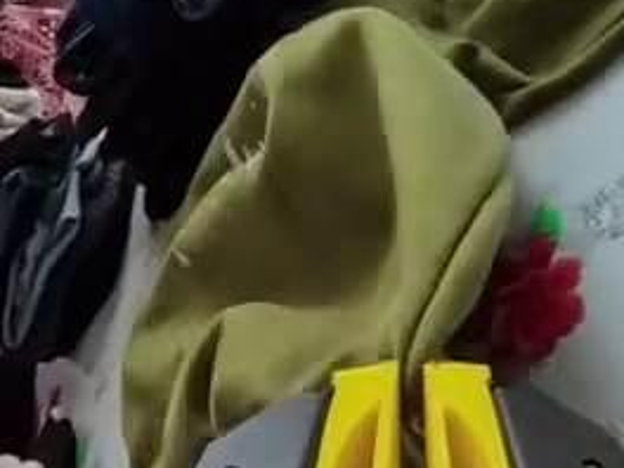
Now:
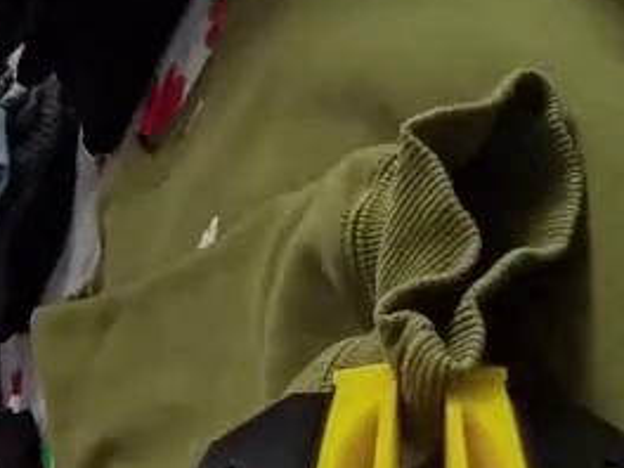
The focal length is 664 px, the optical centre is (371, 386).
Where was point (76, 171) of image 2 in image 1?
[130, 227]
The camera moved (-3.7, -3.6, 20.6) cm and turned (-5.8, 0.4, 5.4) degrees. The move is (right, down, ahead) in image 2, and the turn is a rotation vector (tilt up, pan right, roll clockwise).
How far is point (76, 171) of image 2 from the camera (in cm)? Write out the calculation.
Match in image 1: (130, 227)
Lens distortion: too large to triangulate
Depth ~ 92.8 cm
